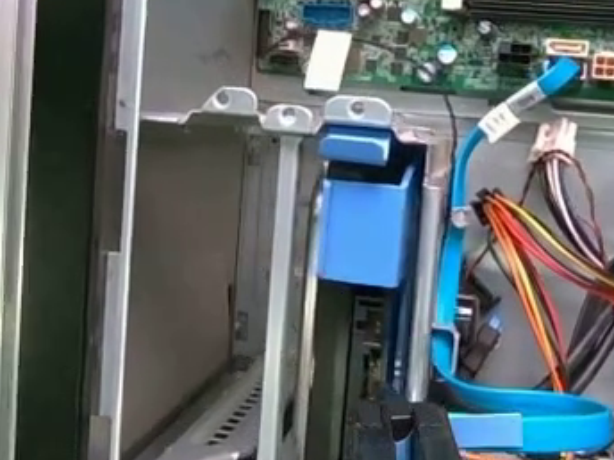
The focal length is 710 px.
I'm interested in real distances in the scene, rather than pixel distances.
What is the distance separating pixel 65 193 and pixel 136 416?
0.092 metres

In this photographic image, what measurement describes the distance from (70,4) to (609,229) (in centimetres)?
24.3

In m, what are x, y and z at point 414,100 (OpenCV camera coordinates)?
(0.050, -0.059, 0.317)

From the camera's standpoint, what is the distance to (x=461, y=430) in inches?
6.30

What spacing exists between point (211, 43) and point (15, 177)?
0.164 meters

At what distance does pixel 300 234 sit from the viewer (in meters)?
0.196

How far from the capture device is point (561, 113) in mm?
305

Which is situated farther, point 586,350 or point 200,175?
point 200,175

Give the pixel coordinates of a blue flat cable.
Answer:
[522,421]

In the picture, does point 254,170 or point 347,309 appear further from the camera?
point 254,170

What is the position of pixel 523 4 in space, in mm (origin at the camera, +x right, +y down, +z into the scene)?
(93, -97, 290)

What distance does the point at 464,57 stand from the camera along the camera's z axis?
0.994 ft

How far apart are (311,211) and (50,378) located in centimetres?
8.1

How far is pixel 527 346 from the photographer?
0.329m

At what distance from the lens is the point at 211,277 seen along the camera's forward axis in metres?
0.315

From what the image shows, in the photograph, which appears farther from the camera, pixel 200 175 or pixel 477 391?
pixel 200 175

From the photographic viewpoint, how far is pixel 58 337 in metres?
0.190

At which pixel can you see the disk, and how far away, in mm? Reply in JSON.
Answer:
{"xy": [368, 232], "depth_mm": 181}

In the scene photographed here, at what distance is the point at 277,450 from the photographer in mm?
201
